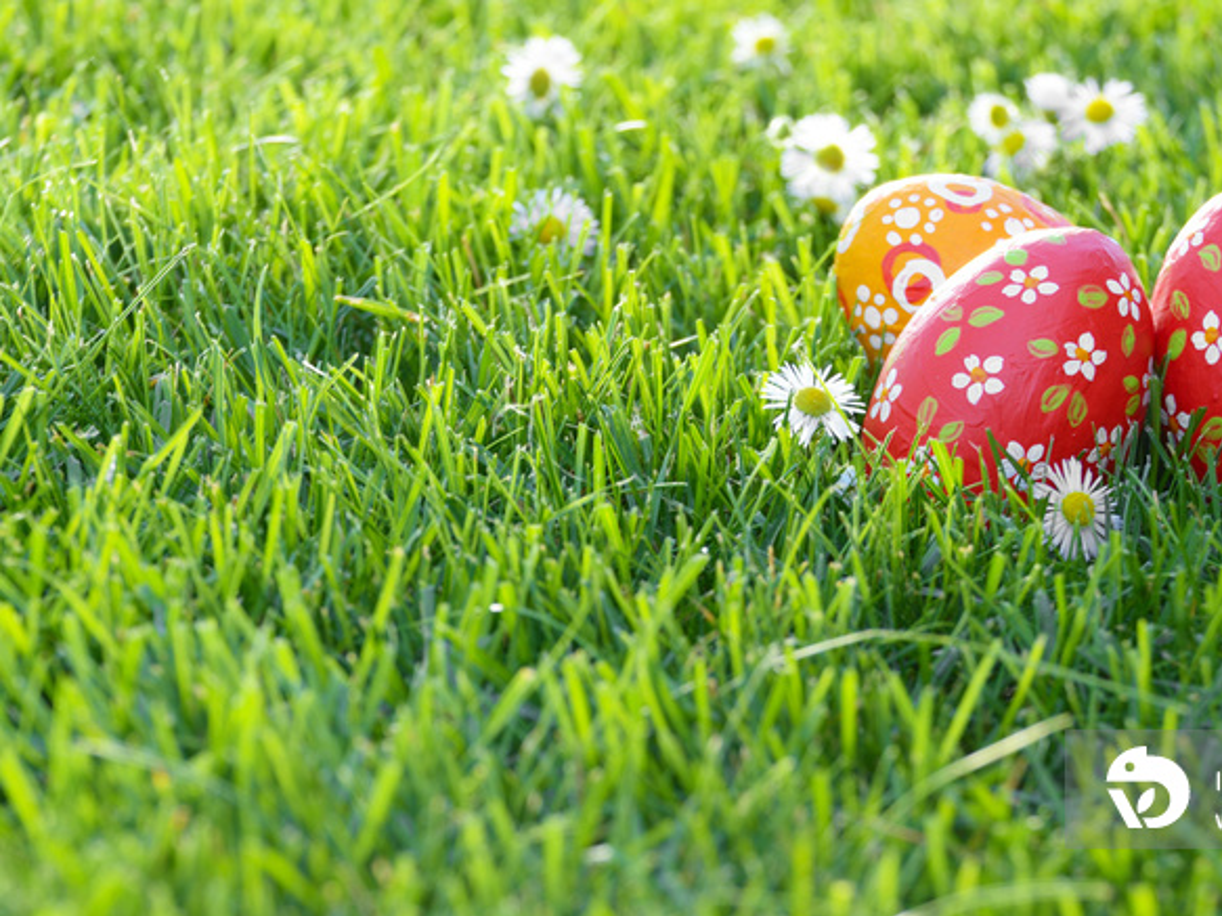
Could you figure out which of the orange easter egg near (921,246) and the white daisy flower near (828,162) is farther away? The white daisy flower.
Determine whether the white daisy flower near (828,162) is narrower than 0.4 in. No.
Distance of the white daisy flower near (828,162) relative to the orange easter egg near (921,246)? 0.085 m.
